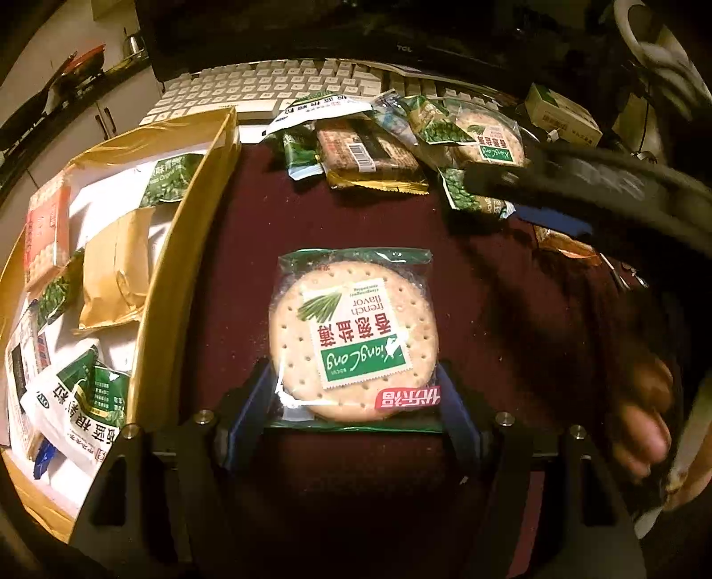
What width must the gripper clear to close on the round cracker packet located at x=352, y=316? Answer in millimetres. 69
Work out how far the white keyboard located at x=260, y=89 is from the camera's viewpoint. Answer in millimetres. 212
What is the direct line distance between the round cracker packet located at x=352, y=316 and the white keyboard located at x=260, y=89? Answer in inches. 10.2
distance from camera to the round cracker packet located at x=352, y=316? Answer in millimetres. 107
